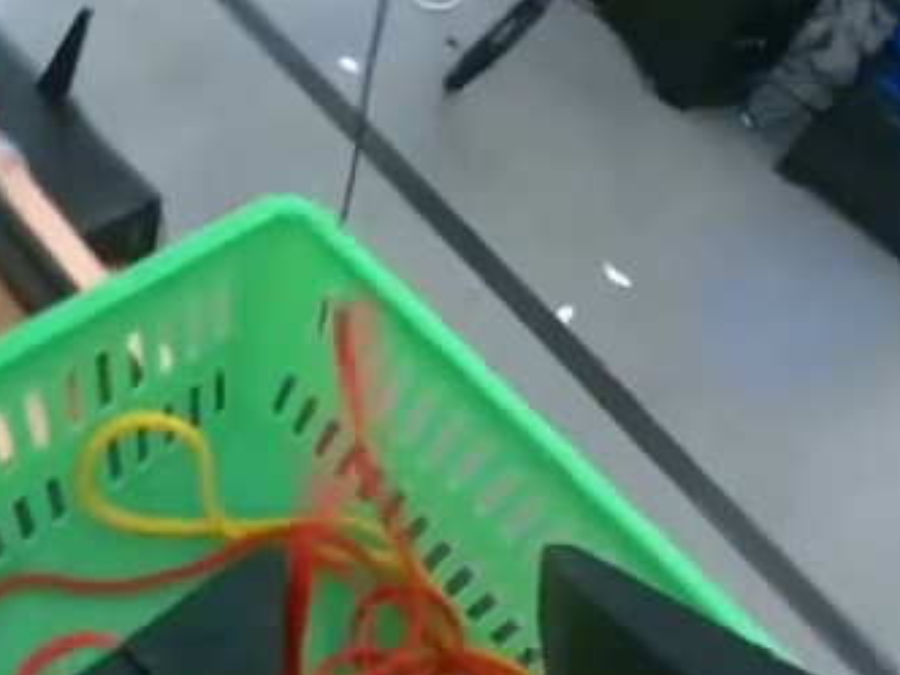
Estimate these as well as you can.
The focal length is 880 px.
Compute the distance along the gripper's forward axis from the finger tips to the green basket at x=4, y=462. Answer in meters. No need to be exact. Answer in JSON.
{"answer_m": 0.05}

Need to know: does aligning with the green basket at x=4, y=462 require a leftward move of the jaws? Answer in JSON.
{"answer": true}

